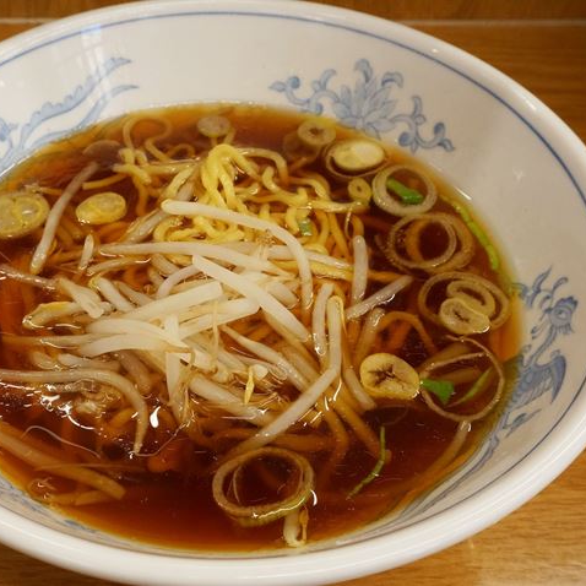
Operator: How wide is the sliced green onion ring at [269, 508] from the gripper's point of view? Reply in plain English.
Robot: 0.023 m wide.
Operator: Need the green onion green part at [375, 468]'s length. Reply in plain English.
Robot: That's around 0.019 m.
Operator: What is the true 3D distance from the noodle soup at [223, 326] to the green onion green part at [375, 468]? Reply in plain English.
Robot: Around 0.052 m, point to point.
